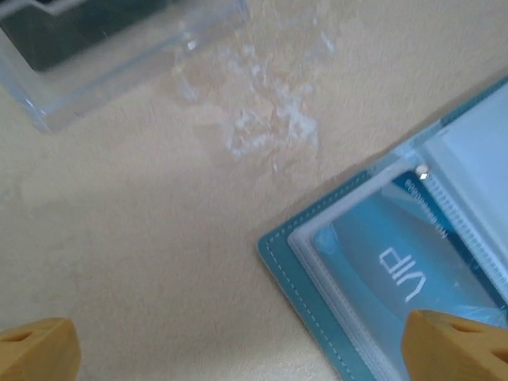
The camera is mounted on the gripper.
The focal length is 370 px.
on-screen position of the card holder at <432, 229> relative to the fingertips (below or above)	Above.
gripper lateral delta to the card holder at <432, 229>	8.1 cm to the right.
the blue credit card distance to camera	14.6 cm.
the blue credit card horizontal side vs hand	Right.
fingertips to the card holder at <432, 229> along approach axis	6.0 cm.
